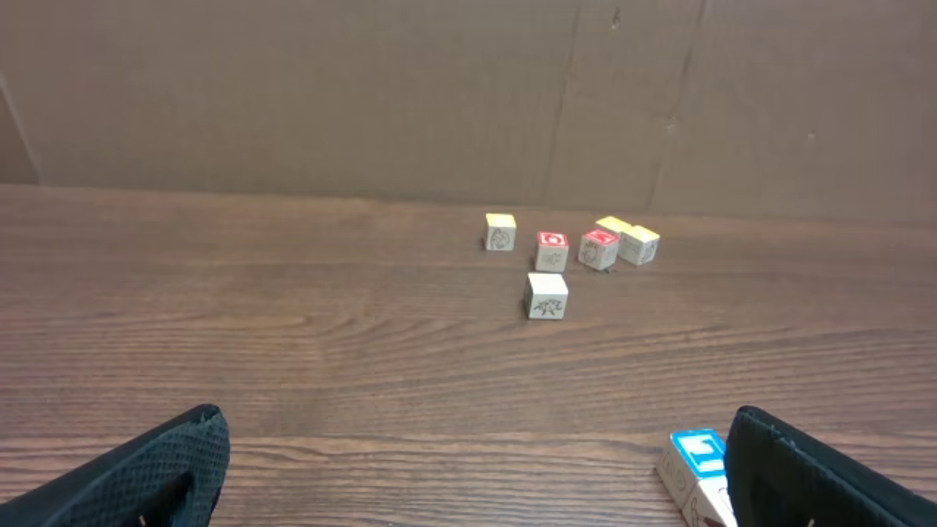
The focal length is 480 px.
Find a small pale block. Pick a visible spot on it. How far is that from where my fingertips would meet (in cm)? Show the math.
Where the fingertips would meet: at (465, 432), depth: about 9.5 cm
Small pale block: at (600, 242), depth: about 48.8 cm
Ahead = object depth - fingertip depth = 48.8 - 9.5 = 39.3 cm
Right of the fingertips: about 13.5 cm
Down from the fingertips: about -5.7 cm
Straight-line distance = sqrt(ahead^2 + right^2 + down^2) = sqrt(39.3^2 + 13.5^2 + (-5.7)^2) = 41.9 cm
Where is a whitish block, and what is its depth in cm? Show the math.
Pixel: (548, 293)
Edge pixels: (546, 274), (546, 318)
Span in pixels = 318 - 274 = 44 px
Actual span: about 3.8 cm
Distance from the camera = focal length * actual span / span in pixels = 480 * 3.8 / 44 = 41.5 cm
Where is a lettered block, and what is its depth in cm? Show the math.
Pixel: (502, 227)
Edge pixels: (499, 249), (501, 214)
Span in pixels = sqrt((501 - 499)^2 + (249 - 214)^2) = 35 px
Actual span: about 3.8 cm
Distance from the camera = focal length * actual span / span in pixels = 480 * 3.8 / 35 = 52.1 cm
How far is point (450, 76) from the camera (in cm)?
54.7
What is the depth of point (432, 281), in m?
0.453
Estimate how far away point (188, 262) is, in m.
0.450
